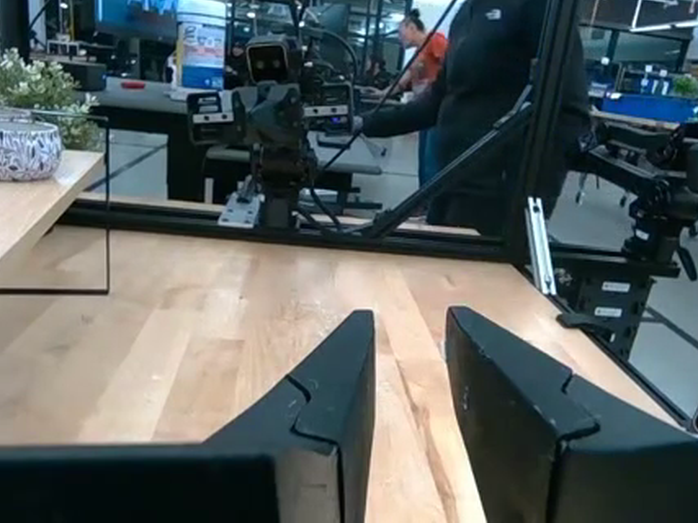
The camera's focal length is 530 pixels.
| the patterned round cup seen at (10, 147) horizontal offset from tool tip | 24.7 cm to the left. |
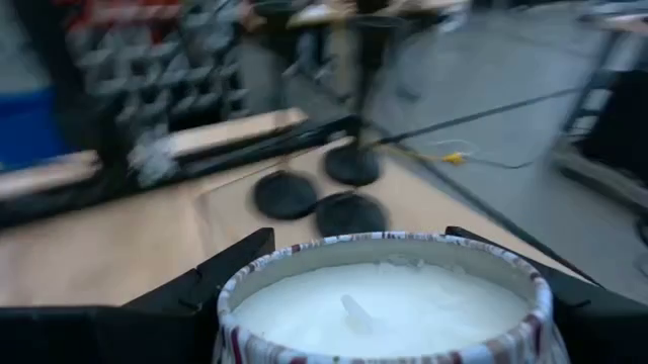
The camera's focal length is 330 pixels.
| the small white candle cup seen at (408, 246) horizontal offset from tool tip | 1.2 cm to the right. |
